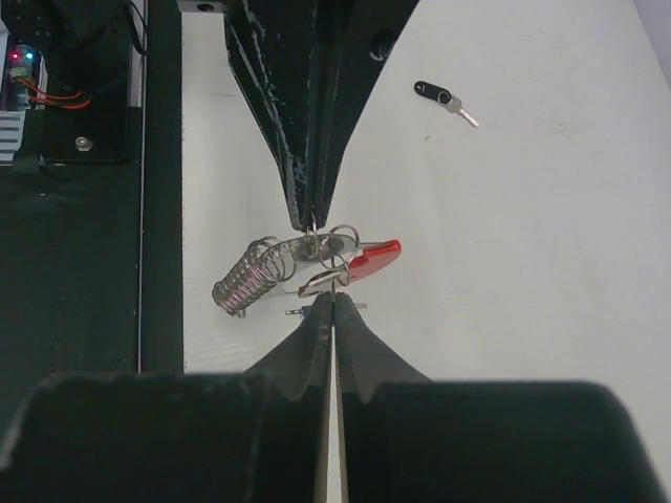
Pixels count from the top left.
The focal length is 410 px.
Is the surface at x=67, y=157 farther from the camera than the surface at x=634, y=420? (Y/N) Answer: N
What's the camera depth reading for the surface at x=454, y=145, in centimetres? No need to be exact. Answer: roughly 48 centimetres
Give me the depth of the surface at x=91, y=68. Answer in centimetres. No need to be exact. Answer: roughly 37 centimetres
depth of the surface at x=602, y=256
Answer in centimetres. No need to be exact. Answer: roughly 48 centimetres
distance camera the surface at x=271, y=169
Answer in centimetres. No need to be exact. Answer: roughly 42 centimetres
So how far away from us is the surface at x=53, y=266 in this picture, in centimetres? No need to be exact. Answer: roughly 34 centimetres
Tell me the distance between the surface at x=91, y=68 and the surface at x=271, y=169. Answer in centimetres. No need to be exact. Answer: roughly 18 centimetres
